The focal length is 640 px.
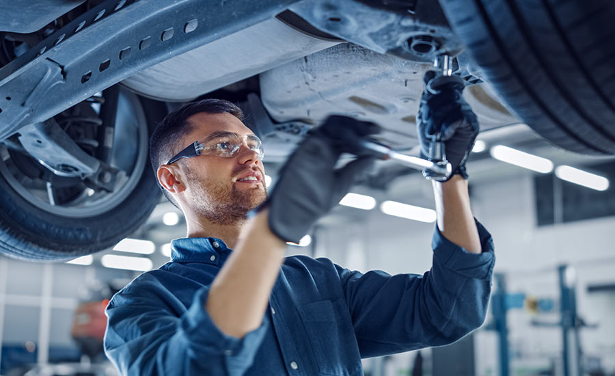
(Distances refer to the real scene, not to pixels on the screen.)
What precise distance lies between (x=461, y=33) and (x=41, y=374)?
6.90 m

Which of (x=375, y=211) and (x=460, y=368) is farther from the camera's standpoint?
(x=375, y=211)

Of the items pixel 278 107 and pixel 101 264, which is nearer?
pixel 278 107

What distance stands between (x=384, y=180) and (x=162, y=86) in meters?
7.16

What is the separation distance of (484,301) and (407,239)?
10765 millimetres

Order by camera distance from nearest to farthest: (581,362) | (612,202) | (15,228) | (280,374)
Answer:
(280,374) < (15,228) < (581,362) < (612,202)

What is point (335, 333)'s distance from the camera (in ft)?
5.28

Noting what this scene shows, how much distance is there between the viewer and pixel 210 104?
190 cm

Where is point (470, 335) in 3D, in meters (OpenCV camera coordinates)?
(1.51, 1.37, 5.98)

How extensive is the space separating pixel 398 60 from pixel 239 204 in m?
0.57

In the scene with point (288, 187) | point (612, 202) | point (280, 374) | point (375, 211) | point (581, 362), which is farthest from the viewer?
point (375, 211)

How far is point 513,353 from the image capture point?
9.95 m

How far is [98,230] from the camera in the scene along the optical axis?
2180 millimetres

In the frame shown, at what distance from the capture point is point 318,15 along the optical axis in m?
1.18

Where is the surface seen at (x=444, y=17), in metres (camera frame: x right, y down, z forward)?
(0.24, -0.30, 1.13)

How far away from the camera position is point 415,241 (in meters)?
12.0

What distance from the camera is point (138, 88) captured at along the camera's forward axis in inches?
78.8

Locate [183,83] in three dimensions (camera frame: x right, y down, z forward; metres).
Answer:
(-0.37, -0.32, 1.94)

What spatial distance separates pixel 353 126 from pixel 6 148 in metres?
1.54

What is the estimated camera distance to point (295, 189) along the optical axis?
1.05 meters

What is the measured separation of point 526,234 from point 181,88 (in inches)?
376

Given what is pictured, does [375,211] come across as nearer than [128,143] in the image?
No

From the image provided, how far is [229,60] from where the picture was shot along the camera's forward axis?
178cm
